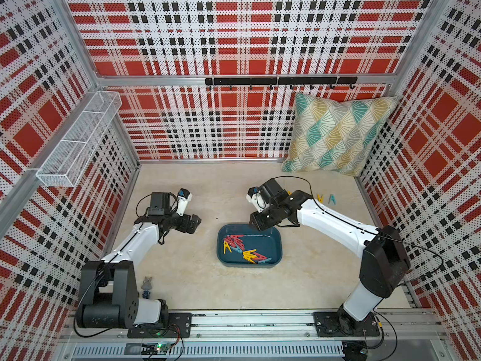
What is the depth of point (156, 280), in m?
0.846
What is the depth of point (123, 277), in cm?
43.3
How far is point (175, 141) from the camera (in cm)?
120.8
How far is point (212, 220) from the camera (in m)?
1.013
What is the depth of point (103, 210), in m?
0.988
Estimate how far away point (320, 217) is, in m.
0.551
